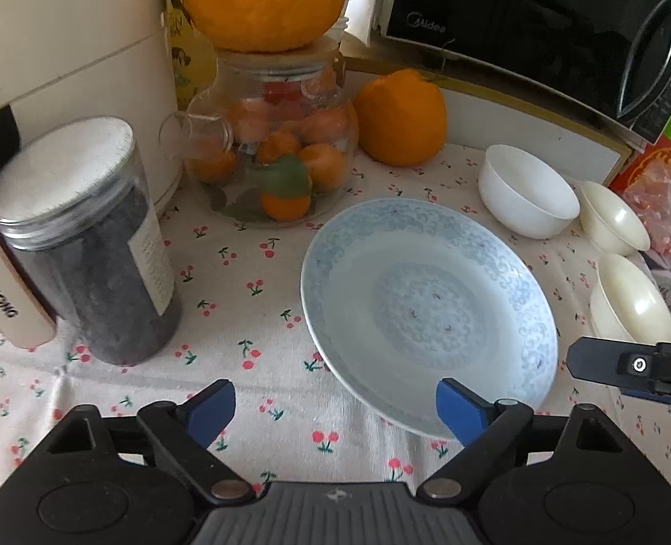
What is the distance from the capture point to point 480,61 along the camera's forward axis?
12.06 inches

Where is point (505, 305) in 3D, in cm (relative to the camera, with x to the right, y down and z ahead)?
(12.6, 2.3, 24.5)

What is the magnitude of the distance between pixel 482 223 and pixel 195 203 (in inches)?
9.96

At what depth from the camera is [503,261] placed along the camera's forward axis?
25.4 cm

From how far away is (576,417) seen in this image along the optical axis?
0.251 ft

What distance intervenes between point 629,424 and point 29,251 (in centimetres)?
40.0

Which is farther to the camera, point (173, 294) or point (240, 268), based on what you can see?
point (240, 268)

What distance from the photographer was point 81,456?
0.184 feet

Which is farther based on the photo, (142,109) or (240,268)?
(240,268)

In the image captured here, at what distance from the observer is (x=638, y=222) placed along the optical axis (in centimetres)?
33.8

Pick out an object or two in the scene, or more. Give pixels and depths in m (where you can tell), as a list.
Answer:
- plate (427, 305): 0.235 m
- cream air fryer (47, 53)
- dark jar (86, 247): 0.116 m
- microwave (536, 33): 0.275 m

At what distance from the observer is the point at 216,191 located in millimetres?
256

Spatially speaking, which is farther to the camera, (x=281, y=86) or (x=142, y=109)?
(x=281, y=86)

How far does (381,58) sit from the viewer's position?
35.7 centimetres

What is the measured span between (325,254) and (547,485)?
0.613ft

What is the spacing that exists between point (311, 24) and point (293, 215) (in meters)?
0.135

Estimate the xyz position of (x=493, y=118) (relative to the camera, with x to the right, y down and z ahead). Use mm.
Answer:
(202, -201, 403)

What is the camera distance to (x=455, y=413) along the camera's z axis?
0.387 feet
